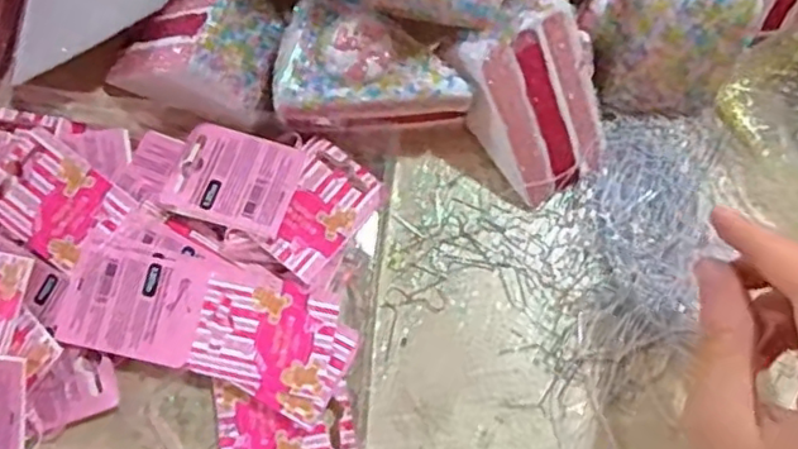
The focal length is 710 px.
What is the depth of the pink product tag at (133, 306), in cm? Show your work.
Edge pixels: (68, 286), (201, 317)
True span ≈ 6.0 cm
Span in pixels = sqrt((201 - 68)^2 + (317 - 286)^2) = 137 px
Depth = focal length * true span / span in pixels = 710 * 6.0 / 137 = 31.1 cm
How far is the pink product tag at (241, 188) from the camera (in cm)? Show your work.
Edge pixels: (178, 164), (291, 197)
True span ≈ 5.4 cm
Span in pixels = sqrt((291 - 178)^2 + (197 - 164)^2) = 118 px
Depth = focal length * true span / span in pixels = 710 * 5.4 / 118 = 32.5 cm
